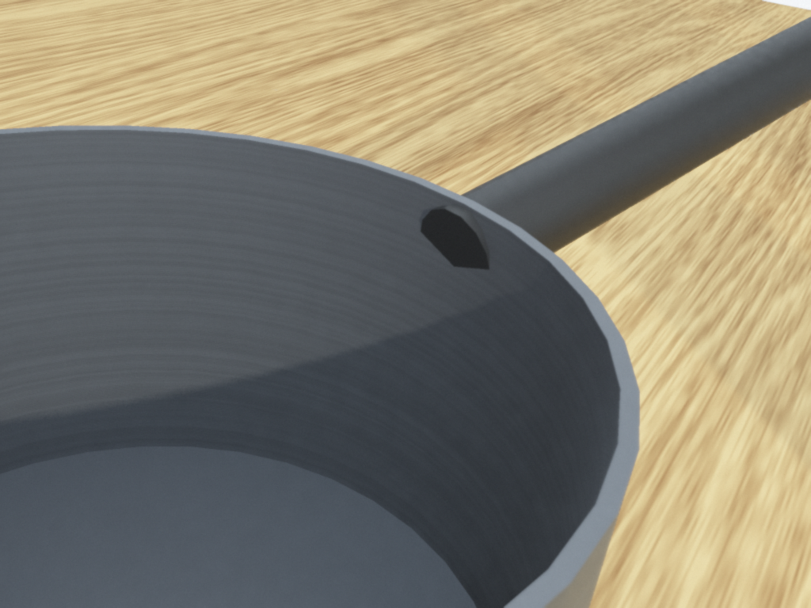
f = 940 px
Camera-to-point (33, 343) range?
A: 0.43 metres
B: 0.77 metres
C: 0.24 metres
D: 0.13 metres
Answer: C: 0.24 metres
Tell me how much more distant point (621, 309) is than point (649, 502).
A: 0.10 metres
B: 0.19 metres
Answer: A: 0.10 metres
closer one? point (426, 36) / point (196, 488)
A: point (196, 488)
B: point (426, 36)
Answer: A: point (196, 488)
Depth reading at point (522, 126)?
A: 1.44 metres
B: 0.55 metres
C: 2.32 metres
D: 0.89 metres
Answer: B: 0.55 metres
